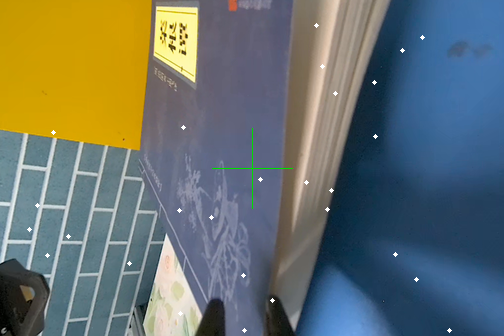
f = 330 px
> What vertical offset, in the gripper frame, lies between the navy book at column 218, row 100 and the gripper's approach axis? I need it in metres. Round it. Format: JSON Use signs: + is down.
{"down_m": -0.04}
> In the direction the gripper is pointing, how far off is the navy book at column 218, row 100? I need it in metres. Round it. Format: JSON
{"answer_m": 0.05}
